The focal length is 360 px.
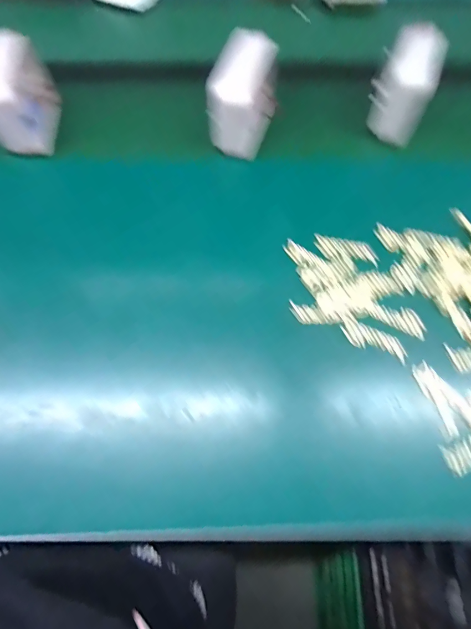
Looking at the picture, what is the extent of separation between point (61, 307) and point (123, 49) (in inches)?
21.00

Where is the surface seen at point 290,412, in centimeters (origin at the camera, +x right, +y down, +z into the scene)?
(10.3, 18.6, 68.7)

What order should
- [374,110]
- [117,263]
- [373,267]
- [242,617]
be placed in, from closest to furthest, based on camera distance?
[373,267]
[374,110]
[117,263]
[242,617]

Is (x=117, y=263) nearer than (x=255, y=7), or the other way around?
(x=117, y=263)

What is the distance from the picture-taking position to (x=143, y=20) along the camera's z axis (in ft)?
2.269

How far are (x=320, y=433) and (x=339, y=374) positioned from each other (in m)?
0.114

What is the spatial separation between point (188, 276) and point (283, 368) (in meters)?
0.253

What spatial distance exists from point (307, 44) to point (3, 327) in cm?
73.8

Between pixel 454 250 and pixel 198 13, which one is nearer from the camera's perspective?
pixel 454 250

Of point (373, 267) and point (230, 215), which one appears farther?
point (230, 215)

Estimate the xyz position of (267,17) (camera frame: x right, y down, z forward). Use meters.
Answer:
(0.061, -0.560, 0.686)

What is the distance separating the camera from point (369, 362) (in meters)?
0.665

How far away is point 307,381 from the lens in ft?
2.279

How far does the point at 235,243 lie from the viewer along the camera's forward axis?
2.202 ft

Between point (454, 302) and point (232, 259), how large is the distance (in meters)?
0.382

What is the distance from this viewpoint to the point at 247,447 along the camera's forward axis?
0.688 m

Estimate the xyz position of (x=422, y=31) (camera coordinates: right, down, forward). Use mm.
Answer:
(239, -361, 465)

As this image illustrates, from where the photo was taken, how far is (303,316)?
0.408m

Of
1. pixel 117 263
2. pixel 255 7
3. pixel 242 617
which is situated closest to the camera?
pixel 117 263

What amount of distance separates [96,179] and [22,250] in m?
0.144

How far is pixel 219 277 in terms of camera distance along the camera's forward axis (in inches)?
27.25

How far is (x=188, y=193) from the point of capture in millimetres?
596

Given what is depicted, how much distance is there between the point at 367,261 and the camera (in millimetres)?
430
